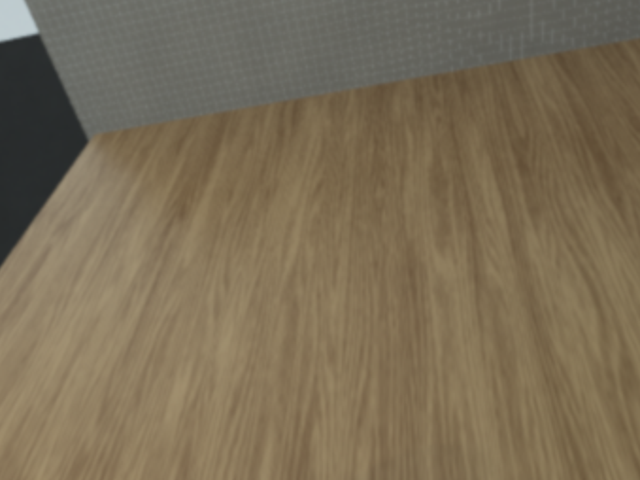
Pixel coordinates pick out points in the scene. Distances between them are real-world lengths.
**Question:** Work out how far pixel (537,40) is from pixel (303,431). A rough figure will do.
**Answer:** About 57 centimetres.

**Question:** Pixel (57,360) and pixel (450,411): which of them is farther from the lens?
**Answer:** Pixel (57,360).

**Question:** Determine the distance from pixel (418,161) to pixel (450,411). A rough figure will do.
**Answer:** About 31 centimetres.

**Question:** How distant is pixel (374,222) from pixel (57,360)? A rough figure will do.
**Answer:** About 29 centimetres.

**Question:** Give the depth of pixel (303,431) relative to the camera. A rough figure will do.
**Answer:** About 40 centimetres.

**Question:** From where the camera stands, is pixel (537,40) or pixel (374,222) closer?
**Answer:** Pixel (374,222).

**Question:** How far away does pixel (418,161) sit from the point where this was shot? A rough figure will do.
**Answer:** About 65 centimetres.

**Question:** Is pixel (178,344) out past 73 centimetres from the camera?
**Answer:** No.

